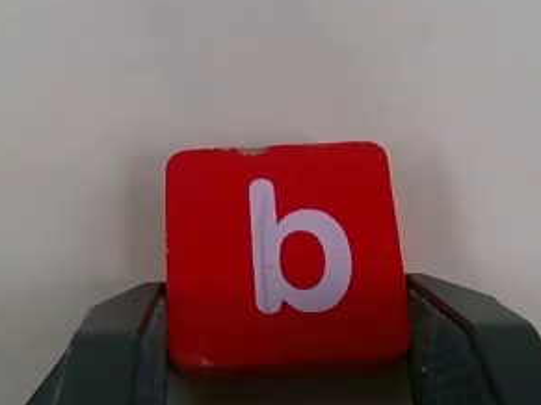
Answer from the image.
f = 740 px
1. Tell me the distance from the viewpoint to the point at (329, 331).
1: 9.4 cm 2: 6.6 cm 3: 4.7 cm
1
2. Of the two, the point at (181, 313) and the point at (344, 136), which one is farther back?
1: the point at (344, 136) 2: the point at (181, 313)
1
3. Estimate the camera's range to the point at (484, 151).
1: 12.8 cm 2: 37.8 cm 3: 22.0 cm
1
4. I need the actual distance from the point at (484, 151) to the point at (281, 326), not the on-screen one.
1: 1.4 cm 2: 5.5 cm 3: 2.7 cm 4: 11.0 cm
2
